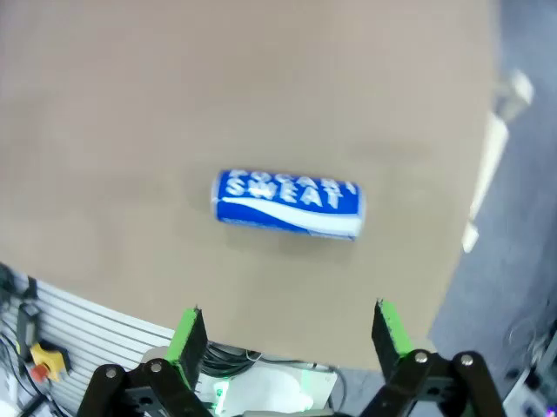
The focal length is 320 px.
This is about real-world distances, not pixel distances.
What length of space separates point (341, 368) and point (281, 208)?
0.349m

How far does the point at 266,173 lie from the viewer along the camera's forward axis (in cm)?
28.2

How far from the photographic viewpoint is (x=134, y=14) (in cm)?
27.8

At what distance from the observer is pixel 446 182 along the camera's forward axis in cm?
29.9

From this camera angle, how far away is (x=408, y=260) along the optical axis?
12.57 inches

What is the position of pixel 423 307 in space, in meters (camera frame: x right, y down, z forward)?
(0.161, 0.105, 0.329)

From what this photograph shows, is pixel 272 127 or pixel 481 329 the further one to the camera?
pixel 481 329

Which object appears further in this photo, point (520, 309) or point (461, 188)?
point (520, 309)

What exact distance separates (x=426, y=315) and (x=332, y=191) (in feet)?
0.644

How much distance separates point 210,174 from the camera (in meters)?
0.313

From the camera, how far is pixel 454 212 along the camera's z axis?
305mm

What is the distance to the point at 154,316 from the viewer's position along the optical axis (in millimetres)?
355

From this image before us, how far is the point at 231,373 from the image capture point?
463 mm

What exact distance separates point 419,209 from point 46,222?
455mm

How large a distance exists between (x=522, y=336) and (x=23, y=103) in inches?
70.64

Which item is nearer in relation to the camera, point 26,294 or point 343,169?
point 343,169

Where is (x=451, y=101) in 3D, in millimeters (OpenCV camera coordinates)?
(173, -118, 280)

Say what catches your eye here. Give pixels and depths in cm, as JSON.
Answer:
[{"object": "blue can", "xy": [286, 204], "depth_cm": 26.4}]
